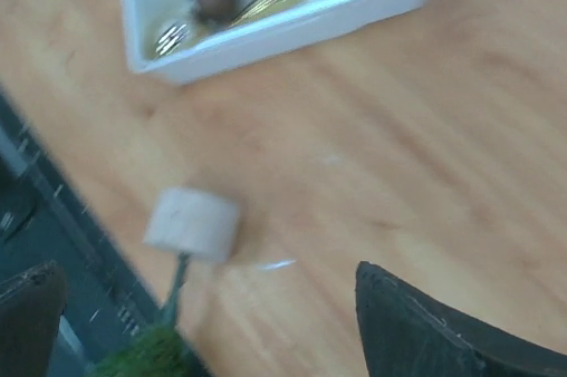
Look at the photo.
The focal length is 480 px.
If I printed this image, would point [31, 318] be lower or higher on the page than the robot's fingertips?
lower
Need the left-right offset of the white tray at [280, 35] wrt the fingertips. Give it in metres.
0.055 m to the right
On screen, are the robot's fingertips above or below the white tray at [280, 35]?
below
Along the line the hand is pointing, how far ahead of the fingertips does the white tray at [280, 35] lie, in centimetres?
30.9 cm
